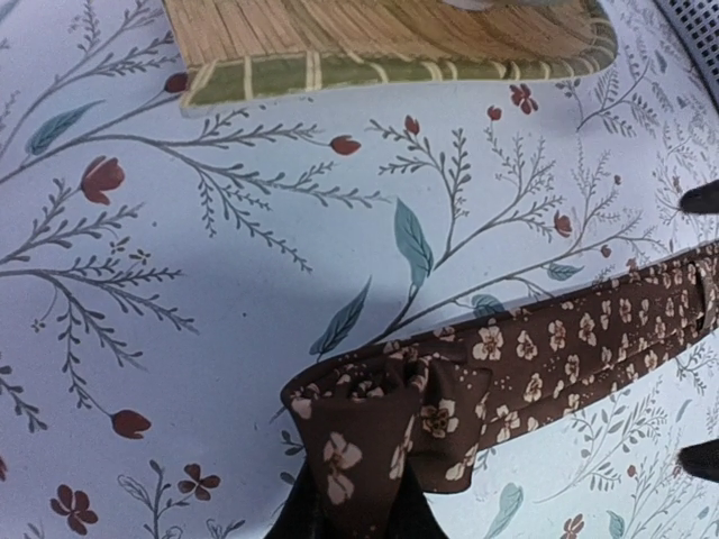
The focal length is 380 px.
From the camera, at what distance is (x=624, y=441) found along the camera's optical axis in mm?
143

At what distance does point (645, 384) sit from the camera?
0.498 feet

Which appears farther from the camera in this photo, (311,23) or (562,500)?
(562,500)

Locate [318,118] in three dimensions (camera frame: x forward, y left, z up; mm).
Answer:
(123, 13, 49)

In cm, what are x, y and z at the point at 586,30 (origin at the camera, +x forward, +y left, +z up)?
(14.0, -11.3, 11.4)

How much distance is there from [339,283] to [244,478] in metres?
0.067

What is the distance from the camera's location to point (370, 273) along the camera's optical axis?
0.119m

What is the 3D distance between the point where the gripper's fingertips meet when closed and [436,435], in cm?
2.2

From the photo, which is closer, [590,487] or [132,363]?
[132,363]

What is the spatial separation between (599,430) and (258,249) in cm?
16.2

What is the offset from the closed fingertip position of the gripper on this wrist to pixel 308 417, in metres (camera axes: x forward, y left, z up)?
(-0.030, 0.009, 0.025)

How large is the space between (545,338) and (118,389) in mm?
142

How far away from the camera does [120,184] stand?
0.101 meters

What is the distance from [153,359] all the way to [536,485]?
0.147 metres

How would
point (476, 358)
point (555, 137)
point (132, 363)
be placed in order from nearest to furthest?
point (132, 363) < point (476, 358) < point (555, 137)

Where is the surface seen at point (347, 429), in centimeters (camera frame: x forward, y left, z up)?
(6.2, 0.1, -2.8)

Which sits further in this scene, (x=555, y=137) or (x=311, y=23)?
(x=555, y=137)

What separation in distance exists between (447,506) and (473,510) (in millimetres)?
12

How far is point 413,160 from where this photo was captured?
0.130m

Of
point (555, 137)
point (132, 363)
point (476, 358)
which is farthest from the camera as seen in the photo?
point (555, 137)

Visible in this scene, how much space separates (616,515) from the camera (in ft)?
0.447

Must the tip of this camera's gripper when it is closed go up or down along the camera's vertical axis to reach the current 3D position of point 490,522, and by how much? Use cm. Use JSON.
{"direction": "down", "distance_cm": 4.7}

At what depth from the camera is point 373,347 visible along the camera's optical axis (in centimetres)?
11.5

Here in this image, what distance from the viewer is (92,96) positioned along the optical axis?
0.334 ft

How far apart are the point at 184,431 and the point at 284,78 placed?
100mm

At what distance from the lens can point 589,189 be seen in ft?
0.513

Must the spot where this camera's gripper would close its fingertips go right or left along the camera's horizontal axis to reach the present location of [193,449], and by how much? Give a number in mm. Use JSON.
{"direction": "left", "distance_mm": 48}
